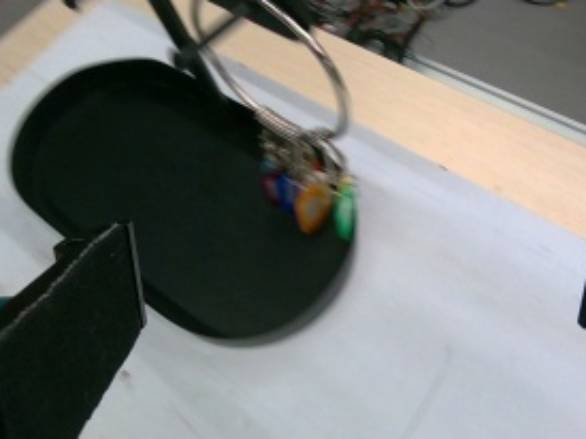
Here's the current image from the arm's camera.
Operator: Would you say the tray at (x=75, y=103) sits under 0.6 m away from the camera? Format: JSON
Robot: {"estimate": true}
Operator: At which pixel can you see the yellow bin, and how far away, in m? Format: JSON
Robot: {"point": null, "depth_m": null}
Operator: What's the camera's distance to the spot at (x=570, y=324) in m? Format: JSON
Robot: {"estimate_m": 0.274}
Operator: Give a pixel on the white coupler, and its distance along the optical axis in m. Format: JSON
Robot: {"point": null, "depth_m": null}
